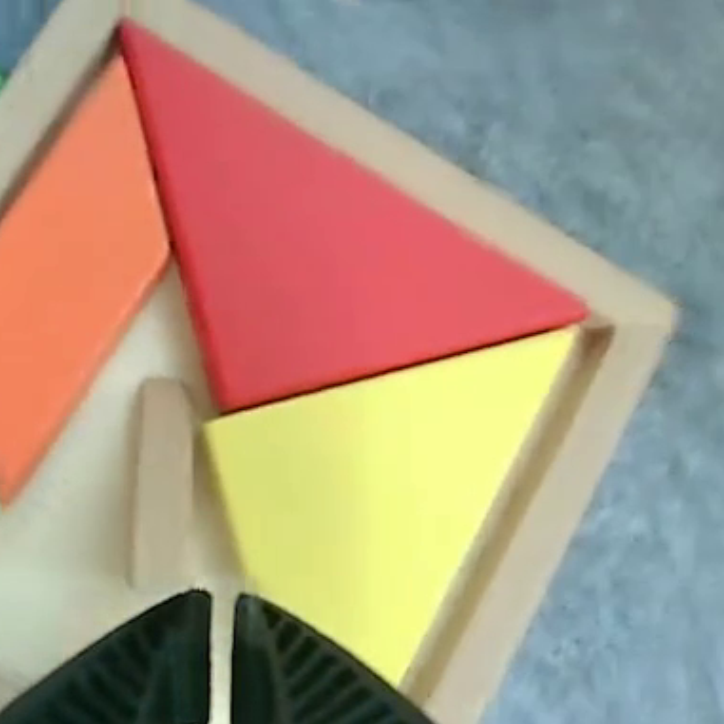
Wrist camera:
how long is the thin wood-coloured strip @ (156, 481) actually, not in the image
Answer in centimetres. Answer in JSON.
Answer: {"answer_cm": 3.6}
